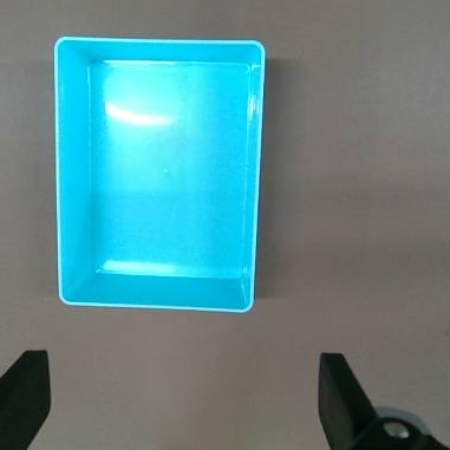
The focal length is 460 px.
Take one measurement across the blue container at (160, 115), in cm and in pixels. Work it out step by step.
Actual size: about 32.4 cm
Opposite edges: (153, 306), (160, 41)
Apparent size = sqrt((160 - 153)^2 + (306 - 41)^2) = 265 px
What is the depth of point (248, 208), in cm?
61.5
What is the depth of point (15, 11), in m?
0.614
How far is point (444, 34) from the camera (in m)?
0.602
